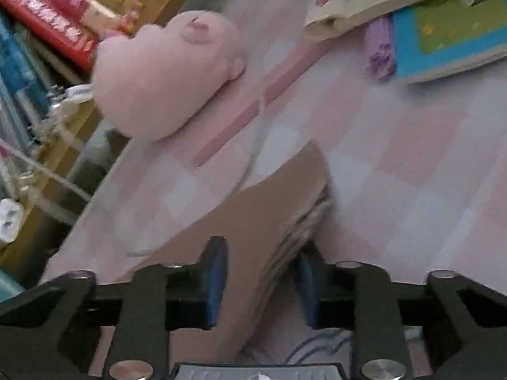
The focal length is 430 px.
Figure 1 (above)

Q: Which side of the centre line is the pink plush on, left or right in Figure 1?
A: Left.
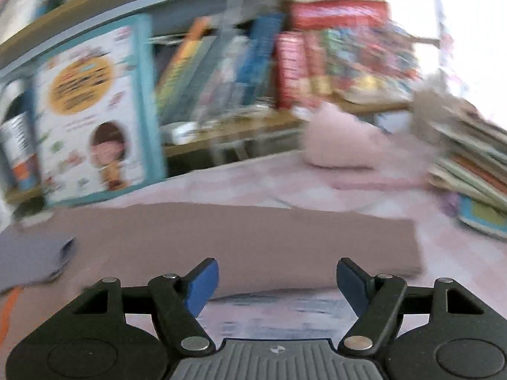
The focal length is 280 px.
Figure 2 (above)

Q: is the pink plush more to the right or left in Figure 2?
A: Right.
